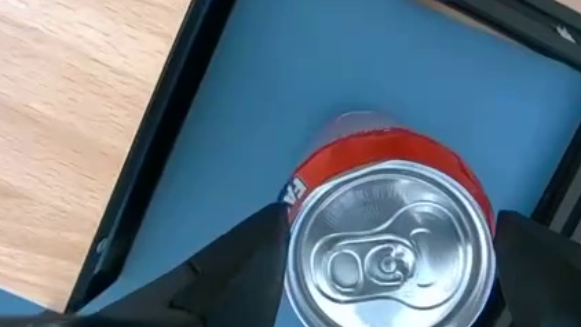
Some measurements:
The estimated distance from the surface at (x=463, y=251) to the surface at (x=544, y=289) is 1 inch.
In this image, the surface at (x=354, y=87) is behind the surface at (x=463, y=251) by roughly 5 inches.
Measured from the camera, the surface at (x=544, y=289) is 3 inches away.
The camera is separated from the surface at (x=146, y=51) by 7 inches.
